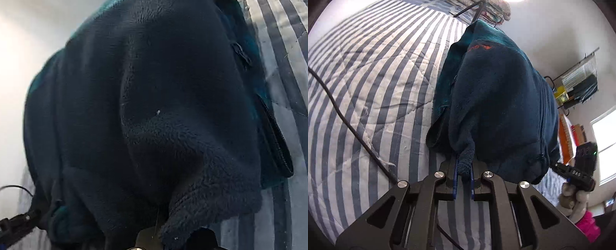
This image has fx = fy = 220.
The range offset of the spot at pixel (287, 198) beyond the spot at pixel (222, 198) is 28 millimeters.
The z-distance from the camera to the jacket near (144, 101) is 96 millimeters.
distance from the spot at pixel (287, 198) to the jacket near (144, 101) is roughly 93 millimeters
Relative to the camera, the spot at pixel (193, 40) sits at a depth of 94 millimeters.
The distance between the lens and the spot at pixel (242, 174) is 77 millimeters.
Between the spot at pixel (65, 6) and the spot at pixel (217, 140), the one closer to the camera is the spot at pixel (217, 140).
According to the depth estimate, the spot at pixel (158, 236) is 81 millimeters from the camera.
